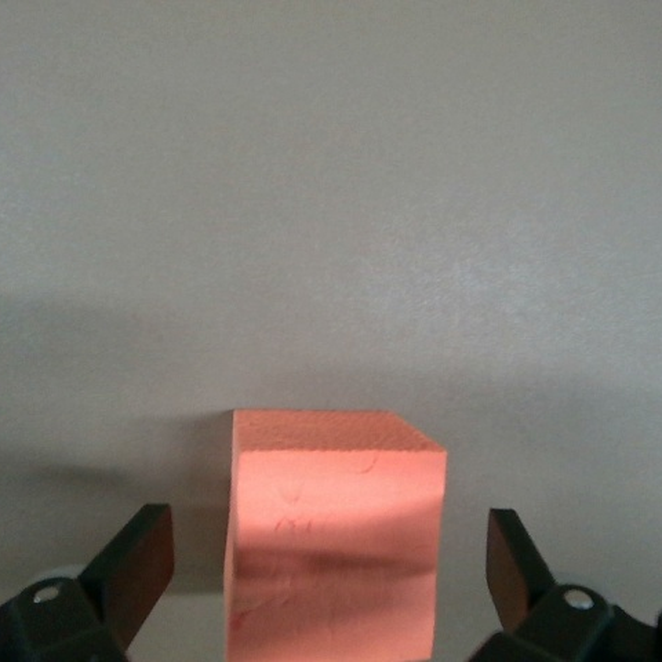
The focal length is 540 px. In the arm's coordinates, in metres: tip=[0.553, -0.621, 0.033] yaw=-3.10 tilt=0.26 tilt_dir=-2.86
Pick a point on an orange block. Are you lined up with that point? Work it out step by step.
Orange block: at (335, 531)
Spot straight below the gripper: (330, 539)
Error right in the image ≈ -0.003 m
Error up in the image ≈ 0.011 m
Image right, in the arm's axes = (cos(yaw), sin(yaw)) = (cos(-3.10), sin(-3.10)) = (-0.999, -0.042)
Image up, in the arm's axes = (-sin(yaw), cos(yaw)) = (0.042, -0.999)
Move = error right × image right + error up × image up = -0.003 × (-0.999, -0.042) + 0.011 × (0.042, -0.999) = (0.003, -0.011) m
Target = tip + move = (0.553, -0.621) + (0.003, -0.011) = (0.556, -0.632) m
Length of the move = √(0.003² + (-0.011)²) = 0.011 m
Lined up (within 0.02 m)? 0.011 < 0.02, so yes
